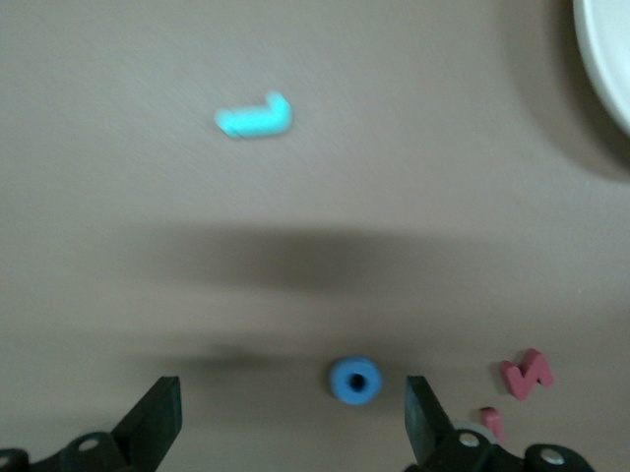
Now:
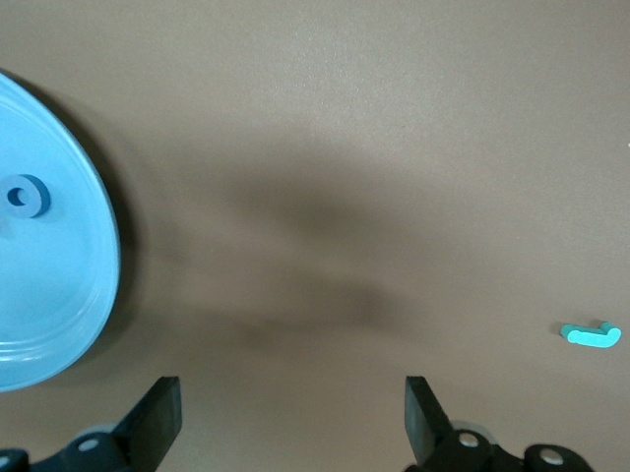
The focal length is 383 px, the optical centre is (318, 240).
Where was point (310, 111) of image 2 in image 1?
out of view
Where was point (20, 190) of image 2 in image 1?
out of view
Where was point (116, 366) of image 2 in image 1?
out of view
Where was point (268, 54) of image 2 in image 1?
out of view
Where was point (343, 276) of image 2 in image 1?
out of view
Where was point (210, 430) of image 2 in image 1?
out of view
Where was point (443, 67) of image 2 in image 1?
out of view
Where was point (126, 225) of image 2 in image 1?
out of view
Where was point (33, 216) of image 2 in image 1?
out of view
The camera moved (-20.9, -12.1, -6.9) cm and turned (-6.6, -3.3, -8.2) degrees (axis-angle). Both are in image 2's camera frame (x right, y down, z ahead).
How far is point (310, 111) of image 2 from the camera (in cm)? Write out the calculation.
Same point in image 1: out of view, so can't triangulate
Depth: about 21.3 cm
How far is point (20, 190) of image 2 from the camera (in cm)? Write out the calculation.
Same point in image 1: out of view, so can't triangulate
Depth: about 21.9 cm
